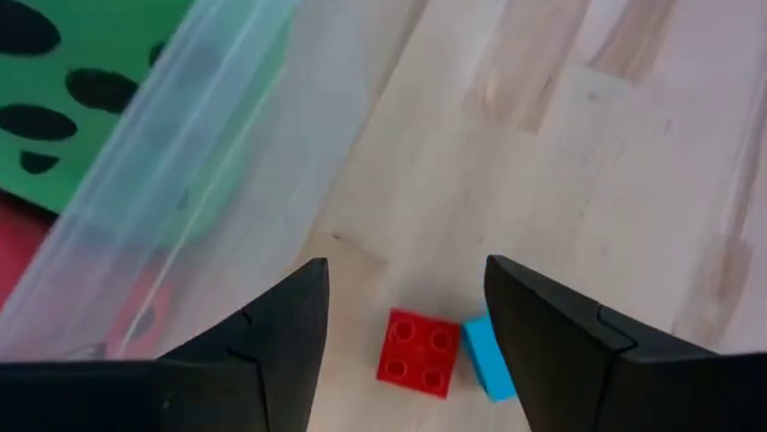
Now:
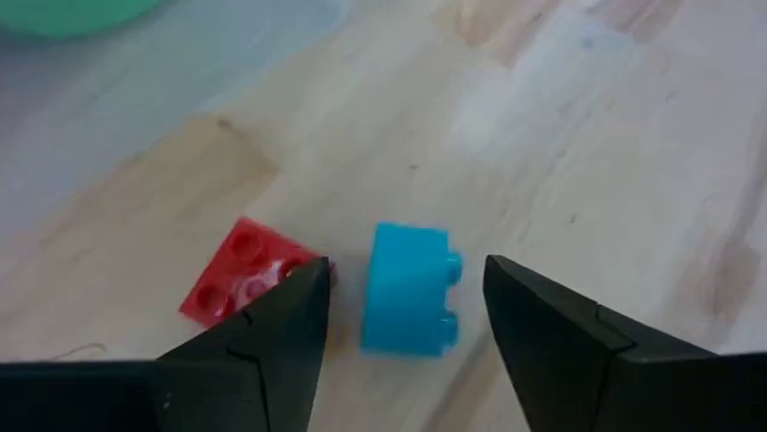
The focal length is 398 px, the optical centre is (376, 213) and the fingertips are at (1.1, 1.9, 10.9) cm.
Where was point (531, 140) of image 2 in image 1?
[564, 195]
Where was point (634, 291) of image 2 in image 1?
[659, 300]
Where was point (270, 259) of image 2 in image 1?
[423, 336]
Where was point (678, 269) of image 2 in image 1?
[690, 273]
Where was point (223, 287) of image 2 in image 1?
[402, 360]
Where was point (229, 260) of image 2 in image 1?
[398, 342]
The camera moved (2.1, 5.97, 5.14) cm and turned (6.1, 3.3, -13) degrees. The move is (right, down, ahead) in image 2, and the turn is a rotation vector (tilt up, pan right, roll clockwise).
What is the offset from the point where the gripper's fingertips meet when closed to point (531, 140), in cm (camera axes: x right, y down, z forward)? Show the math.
In image 1: (564, 195)
Lens distortion: small
With the camera's turn undone = (564, 195) rotated by (-6.1, -3.3, 13) degrees = (532, 276)
Shift in y = 276 − 140 = 136 px
Pixels from centre = 276 − 213 = 63 px
Depth = (focal length × move down − pixels from centre × move ahead) ÷ shift = (398 × 5.97 − 63 × 5.14) ÷ 136 = (2376.06 − 323.82) ÷ 136 = 2052.24 ÷ 136 = 15.1 cm
Right of the camera = (x − centre x) × depth ÷ focal length = (531 − 376) × 15.1 ÷ 398 = 5.9 cm
Down from the camera = (y − centre y) × depth ÷ focal length = (140 − 213) × 15.1 ÷ 398 = -2.8 cm
Offset = (right, down, depth) − fingertips = (5.9, -2.8, 15.1) − (1.1, 1.9, 10.9) = (4.8, -4.7, 4.2) cm
Between the fingers? no
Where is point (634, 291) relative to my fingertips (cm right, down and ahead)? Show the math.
In image 1: (659, 300)
Lens distortion: small
With the camera's turn undone = (659, 300) rotated by (-6.1, -3.3, 13) degrees = (605, 401)
Shift in y = 401 − 291 = 110 px
Pixels from centre = 401 − 213 = 188 px
Depth = (focal length × move down − pixels from centre × move ahead) ÷ shift = (398 × 5.97 − 188 × 5.14) ÷ 110 = (2376.06 − 966.32) ÷ 110 = 1409.74 ÷ 110 = 12.8 cm
Right of the camera = (x − centre x) × depth ÷ focal length = (634 − 376) × 12.8 ÷ 398 = 8.3 cm
Down from the camera = (y − centre y) × depth ÷ focal length = (291 − 213) × 12.8 ÷ 398 = 2.5 cm
Offset = (right, down, depth) − fingertips = (8.3, 2.5, 12.8) − (1.1, 1.9, 10.9) = (7.2, 0.6, 1.9) cm
Between the fingers? no
